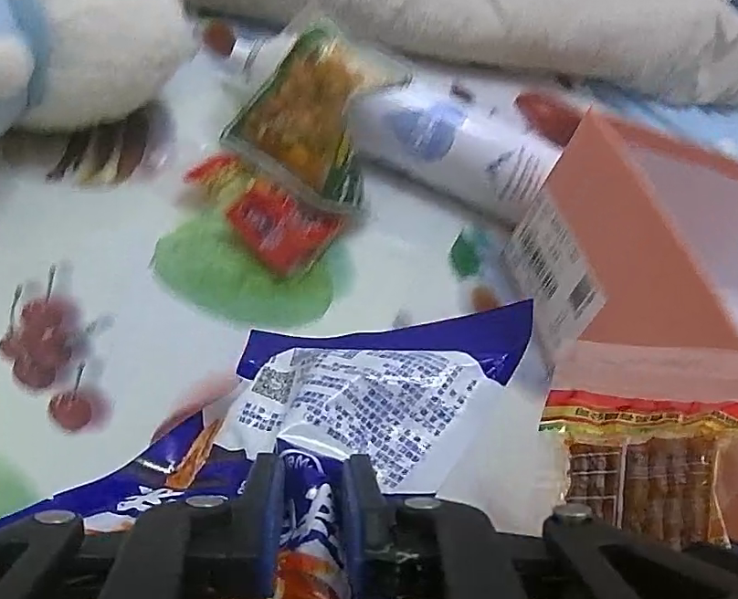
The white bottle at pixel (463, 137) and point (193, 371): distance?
8.9 in

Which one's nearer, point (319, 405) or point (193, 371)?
Point (319, 405)

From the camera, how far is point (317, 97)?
14.6 in

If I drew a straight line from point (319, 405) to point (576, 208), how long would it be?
9.8 in

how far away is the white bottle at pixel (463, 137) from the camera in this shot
16.4 in

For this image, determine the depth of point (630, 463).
8.7 in

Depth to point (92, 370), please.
10.8 in

